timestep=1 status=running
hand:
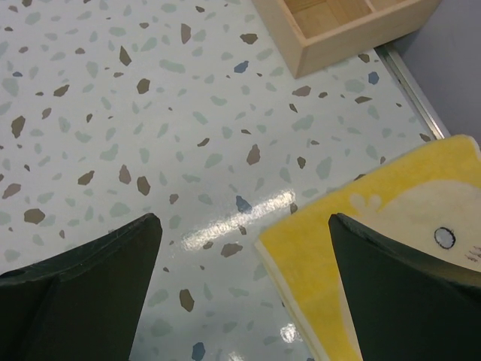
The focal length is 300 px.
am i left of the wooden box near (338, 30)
Yes.

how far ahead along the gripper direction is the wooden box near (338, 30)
Roughly 20.7 centimeters.

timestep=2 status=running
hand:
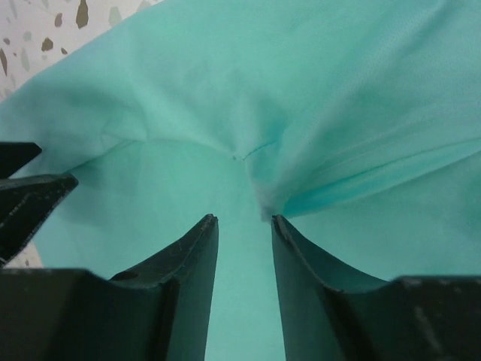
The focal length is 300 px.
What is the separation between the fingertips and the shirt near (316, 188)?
Roughly 6.2 centimeters.

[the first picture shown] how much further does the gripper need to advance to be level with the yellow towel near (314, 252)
Roughly 4.4 centimeters.

